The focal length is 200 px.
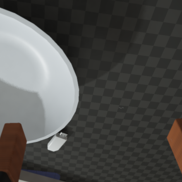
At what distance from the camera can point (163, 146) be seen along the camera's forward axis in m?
0.24

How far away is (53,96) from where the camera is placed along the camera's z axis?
6.54 inches

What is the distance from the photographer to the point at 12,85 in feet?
0.55

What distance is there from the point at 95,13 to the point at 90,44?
23mm

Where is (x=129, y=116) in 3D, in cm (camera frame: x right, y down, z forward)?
(3.9, 2.6, 20.2)

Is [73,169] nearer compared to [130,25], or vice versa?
[130,25]

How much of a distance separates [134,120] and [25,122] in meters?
0.11

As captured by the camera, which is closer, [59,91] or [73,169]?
[59,91]

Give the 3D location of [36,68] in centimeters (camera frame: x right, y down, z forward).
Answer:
(-4.4, -1.8, 15.6)

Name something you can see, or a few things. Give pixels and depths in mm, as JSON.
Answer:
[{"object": "bowl", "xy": [4, 75], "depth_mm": 159}, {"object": "plug", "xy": [57, 141], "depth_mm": 215}]

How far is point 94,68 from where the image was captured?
0.535 ft

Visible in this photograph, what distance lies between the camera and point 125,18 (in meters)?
0.14

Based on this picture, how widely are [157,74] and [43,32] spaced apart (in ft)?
0.34

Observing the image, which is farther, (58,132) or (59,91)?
(58,132)

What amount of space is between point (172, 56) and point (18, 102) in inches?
5.38

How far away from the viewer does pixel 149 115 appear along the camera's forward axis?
20.1 cm

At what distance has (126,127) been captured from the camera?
212 mm

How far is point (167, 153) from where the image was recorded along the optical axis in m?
0.24
